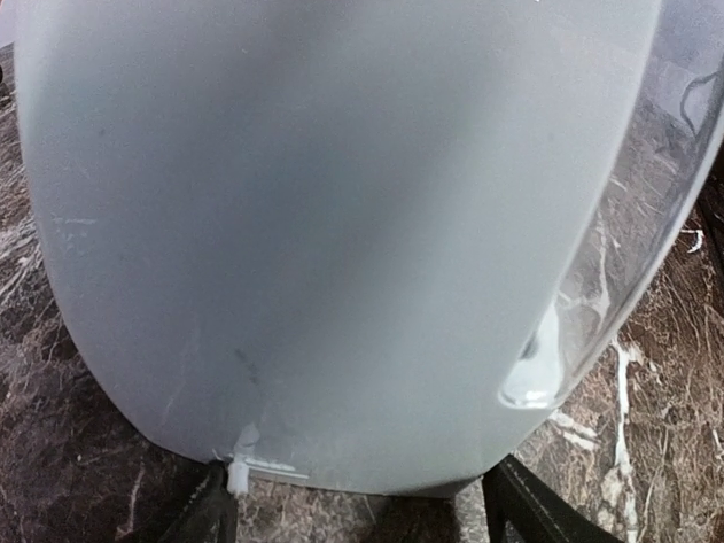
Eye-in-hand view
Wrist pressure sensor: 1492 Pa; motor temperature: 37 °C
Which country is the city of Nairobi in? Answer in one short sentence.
Nairobi is in Kenya.
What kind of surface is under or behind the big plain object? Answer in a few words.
A dark, marble-patterned surface
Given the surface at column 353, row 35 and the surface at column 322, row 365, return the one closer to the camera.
surface at column 353, row 35
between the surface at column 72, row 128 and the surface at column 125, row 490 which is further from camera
surface at column 125, row 490
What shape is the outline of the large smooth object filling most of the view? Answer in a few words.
Curved sides narrowing to a flat end
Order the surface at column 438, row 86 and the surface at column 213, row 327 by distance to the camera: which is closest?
surface at column 438, row 86
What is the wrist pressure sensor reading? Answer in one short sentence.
The wrist pressure sensor reads 1492 Pa.
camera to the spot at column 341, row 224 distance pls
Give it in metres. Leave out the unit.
0.046
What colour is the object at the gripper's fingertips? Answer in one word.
Grey
